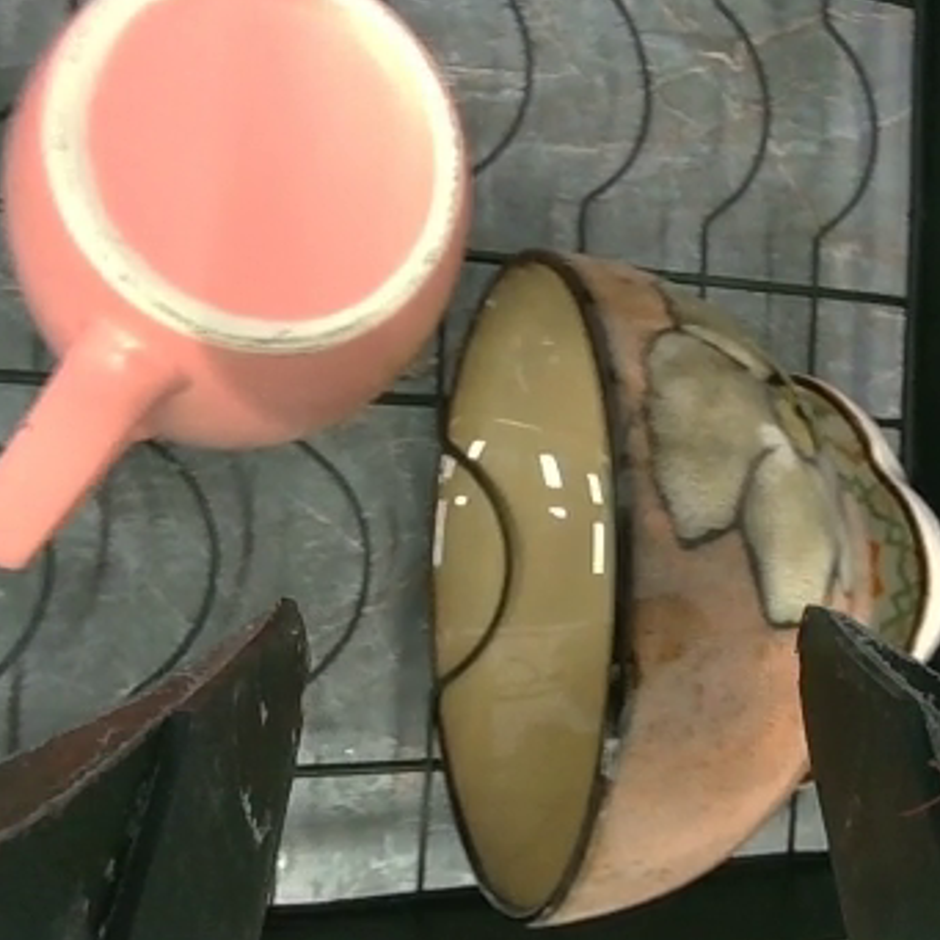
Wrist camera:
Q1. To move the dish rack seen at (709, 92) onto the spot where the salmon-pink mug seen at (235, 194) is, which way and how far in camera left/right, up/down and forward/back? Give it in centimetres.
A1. left 8.9 centimetres / down 7.6 centimetres / back 16.7 centimetres

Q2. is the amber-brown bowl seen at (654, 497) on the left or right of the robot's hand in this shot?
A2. right

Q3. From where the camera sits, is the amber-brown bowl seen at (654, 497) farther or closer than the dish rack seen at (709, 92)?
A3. closer

